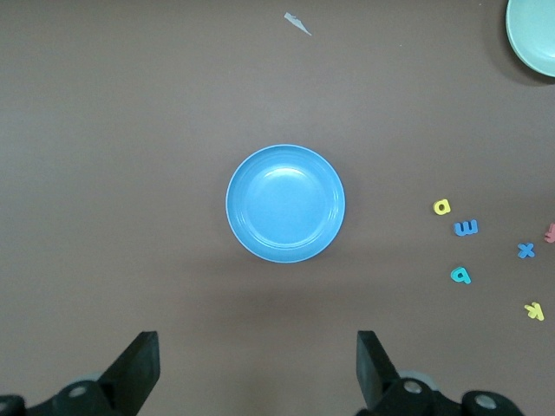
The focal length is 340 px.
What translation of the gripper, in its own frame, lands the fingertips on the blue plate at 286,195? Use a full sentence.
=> Relative to the gripper's fingertips, the blue plate at 286,195 is positioned 0.021 m right, 0.054 m up and 0.416 m forward.
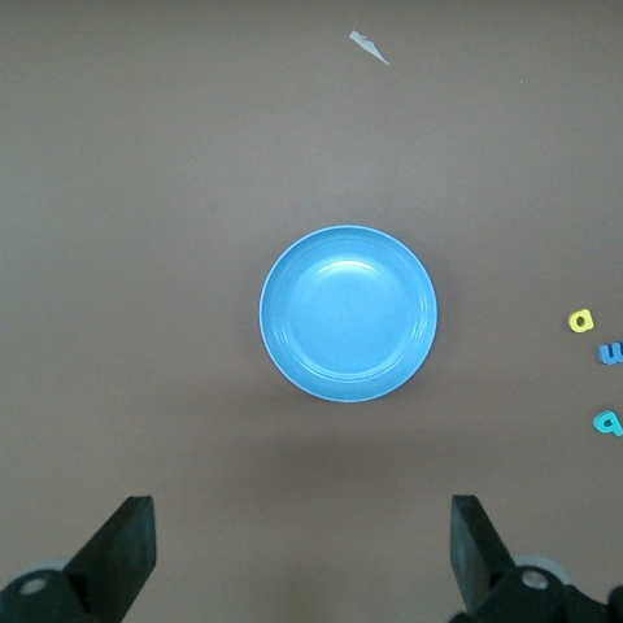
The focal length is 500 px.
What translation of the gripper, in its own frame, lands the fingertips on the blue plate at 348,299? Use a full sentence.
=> Relative to the gripper's fingertips, the blue plate at 348,299 is positioned 0.024 m right, 0.046 m up and 0.419 m forward.
